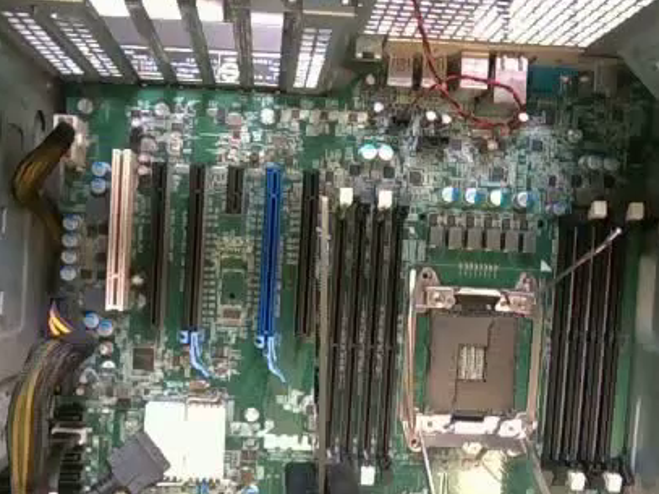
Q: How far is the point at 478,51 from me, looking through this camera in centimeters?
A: 33.4
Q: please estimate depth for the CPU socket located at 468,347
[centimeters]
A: 35.9
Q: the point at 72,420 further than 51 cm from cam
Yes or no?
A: no
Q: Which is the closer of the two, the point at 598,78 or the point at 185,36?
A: point at 185,36
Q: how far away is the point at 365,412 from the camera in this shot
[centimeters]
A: 34.8
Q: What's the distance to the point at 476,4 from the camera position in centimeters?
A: 28.4
